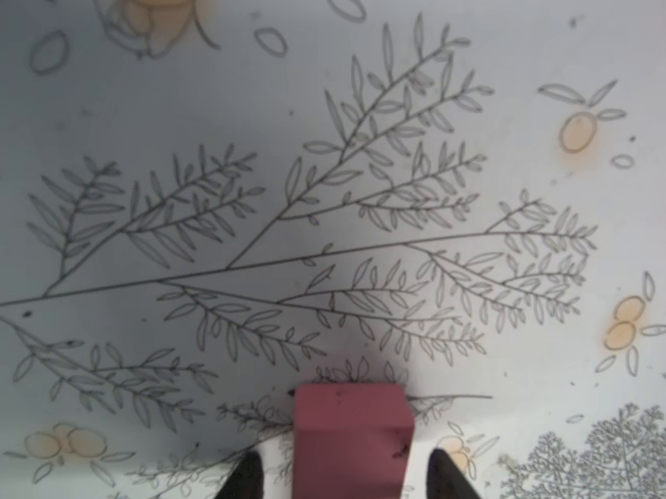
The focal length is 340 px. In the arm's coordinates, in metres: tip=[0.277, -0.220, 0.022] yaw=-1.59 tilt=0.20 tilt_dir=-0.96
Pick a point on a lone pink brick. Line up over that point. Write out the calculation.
Lone pink brick: pixel (346, 496)
Spot straight below the gripper: (340, 465)
Error right in the picture ≈ 0.000 m
Error up in the picture ≈ 0.000 m
Picture right, in the arm's axes = (cos(yaw), sin(yaw)) = (cos(-1.59), sin(-1.59)) = (-0.019, -1.000)
Picture up, in the arm's axes = (-sin(yaw), cos(yaw)) = (1.000, -0.019)
Move = error right · picture right + error up · picture up = 0.000 · (-0.019, -1.000) + 0.000 · (1.000, -0.019) = (0.000, 0.000) m
Goal = tip + move = (0.277, -0.220) + (0.000, 0.000) = (0.277, -0.220) m
Length of the move = √(0.000² + 0.000²) = 0.000 m
Lined up before moving (within 0.02 m)? 0.000 < 0.02, so yes
